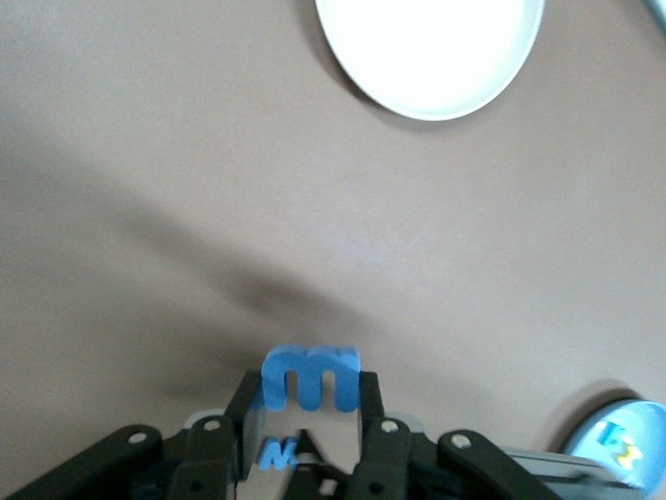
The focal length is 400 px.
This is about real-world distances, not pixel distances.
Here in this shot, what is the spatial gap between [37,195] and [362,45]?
26.4 cm

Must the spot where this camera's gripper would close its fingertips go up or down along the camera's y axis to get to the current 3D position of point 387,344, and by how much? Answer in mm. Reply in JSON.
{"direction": "down", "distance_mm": 28}

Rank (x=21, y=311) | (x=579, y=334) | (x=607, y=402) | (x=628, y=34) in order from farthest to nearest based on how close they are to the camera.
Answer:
(x=607, y=402) → (x=579, y=334) → (x=628, y=34) → (x=21, y=311)

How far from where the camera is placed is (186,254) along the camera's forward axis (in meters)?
0.324

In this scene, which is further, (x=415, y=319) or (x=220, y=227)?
(x=415, y=319)

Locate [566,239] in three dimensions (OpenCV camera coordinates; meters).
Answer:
(0.256, -0.017, 0.445)

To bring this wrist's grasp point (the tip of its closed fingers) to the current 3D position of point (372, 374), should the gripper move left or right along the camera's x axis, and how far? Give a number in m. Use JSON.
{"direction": "right", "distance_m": 0.024}

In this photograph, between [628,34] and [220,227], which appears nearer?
[220,227]

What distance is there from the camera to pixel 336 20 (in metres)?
0.301

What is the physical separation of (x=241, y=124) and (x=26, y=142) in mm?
145

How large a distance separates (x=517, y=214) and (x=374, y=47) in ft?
0.728

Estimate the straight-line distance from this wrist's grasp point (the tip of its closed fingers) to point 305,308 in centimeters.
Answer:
20.5

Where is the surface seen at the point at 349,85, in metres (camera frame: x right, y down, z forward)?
(0.011, -0.139, 0.331)

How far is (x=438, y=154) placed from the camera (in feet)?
1.218

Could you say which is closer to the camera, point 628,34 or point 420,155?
point 420,155

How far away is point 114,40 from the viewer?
274mm

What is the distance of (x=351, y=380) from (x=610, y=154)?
43.9 centimetres

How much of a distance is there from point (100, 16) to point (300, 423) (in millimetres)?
371

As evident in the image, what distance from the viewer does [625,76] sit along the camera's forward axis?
41.5cm

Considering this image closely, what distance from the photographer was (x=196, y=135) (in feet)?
0.997

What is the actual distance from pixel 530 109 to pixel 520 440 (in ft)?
1.285

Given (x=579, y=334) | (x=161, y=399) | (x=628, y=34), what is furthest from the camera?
(x=579, y=334)

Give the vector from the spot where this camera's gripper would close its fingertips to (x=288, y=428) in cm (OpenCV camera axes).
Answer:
(-3.6, 10.8, 22.9)

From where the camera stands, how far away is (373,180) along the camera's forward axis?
35.8 cm

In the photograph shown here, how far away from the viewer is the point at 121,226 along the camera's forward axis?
0.303 m

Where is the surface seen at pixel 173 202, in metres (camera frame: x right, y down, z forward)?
(-0.126, -0.040, 0.311)

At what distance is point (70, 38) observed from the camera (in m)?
0.266
